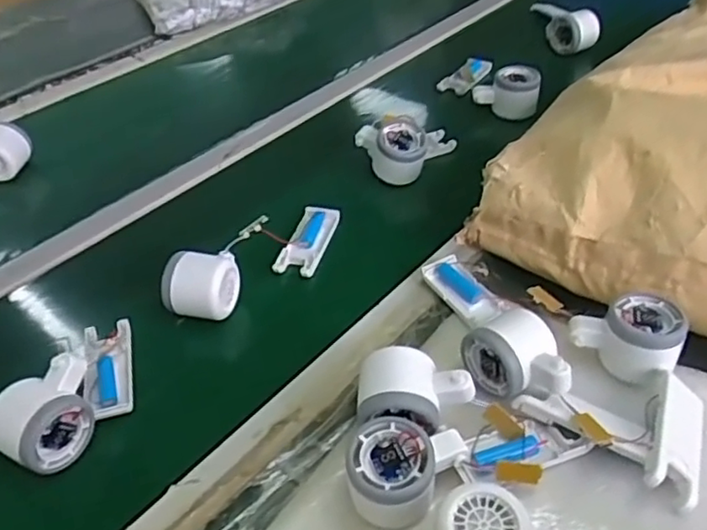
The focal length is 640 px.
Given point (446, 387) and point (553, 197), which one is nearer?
point (446, 387)

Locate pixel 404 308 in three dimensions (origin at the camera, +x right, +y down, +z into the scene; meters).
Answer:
(0.047, 0.040, 0.592)

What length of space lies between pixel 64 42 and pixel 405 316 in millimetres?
887

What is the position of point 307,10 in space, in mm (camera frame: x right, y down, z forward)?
(-90, -498, 1254)

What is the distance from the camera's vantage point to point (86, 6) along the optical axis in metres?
1.23

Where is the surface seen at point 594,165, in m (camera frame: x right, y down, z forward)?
(0.221, -0.091, 0.588)

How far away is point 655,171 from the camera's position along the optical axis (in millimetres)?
568

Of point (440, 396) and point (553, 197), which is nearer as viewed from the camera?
point (440, 396)

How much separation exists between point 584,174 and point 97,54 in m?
0.85

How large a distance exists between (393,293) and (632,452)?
246 millimetres

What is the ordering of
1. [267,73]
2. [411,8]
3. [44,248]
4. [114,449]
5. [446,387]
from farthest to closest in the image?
[411,8] > [267,73] > [44,248] > [114,449] > [446,387]

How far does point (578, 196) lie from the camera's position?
0.58 m

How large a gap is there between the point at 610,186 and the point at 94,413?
0.48 metres

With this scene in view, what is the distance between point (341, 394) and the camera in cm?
51.7

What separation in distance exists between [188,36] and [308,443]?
860mm

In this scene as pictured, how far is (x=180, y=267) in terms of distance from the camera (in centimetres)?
56.8

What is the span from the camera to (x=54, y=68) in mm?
1048

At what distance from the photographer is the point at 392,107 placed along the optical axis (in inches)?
35.50

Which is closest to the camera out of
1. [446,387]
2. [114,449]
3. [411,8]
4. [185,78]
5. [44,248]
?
[446,387]

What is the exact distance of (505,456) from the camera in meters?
0.45

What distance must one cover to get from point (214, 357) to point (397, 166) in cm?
29.5

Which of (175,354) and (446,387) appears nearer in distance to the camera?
(446,387)

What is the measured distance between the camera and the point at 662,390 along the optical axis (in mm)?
475
